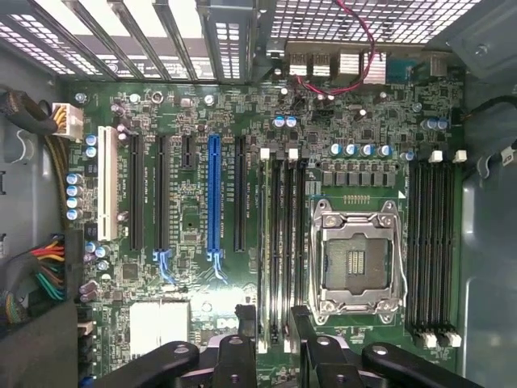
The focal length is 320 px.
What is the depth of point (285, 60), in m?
0.242
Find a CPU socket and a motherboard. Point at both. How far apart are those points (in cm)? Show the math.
CPU socket: pixel (356, 275), depth ≈ 26.0 cm
Motherboard: pixel (262, 197), depth ≈ 25.6 cm
Difference across the image ≈ 10.0 cm
Depth difference = 26.0 - 25.6 = 0.4 cm
Straight-line distance = √(difference across the image² + depth difference²) = √(10.0² + 0.4²) = 10.0 cm
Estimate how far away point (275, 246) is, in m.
0.257
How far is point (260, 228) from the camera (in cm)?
25.6
